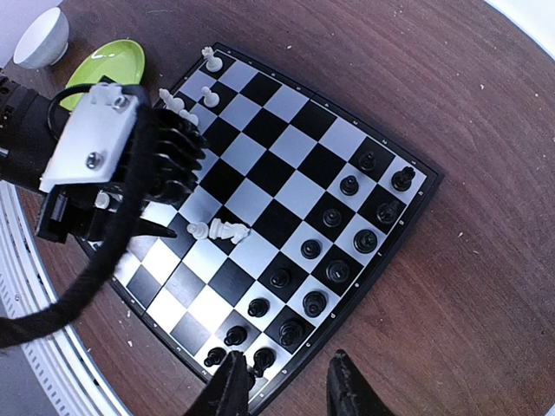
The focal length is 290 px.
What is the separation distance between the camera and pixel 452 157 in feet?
0.827

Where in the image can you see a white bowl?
[42,36]

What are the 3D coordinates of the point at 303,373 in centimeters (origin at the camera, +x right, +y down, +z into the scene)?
(1.9, 15.0, 23.3)

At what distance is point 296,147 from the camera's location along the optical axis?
10.13 inches

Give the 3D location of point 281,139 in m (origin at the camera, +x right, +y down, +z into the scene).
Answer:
(-0.001, -0.059, 0.261)

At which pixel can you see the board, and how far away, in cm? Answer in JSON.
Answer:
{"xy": [286, 173], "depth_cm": 25.4}

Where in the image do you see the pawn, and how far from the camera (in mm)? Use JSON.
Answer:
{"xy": [199, 230], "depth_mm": 244}

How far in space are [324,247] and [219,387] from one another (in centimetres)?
17.7

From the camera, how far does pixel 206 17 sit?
331 mm

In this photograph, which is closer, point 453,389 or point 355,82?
point 453,389

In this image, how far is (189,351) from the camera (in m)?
0.235

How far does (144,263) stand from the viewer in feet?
0.841

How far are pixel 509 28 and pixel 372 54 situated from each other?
9.08 inches

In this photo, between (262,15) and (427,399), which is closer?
(427,399)

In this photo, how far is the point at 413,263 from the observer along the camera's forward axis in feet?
0.786

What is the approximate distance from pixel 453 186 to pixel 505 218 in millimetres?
66

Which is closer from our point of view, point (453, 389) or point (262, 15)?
point (453, 389)

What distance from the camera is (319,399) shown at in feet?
0.741

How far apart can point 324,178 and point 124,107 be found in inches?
6.99

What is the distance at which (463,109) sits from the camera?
25.9cm

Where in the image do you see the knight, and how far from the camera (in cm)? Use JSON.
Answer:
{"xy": [230, 230], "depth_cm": 24.0}
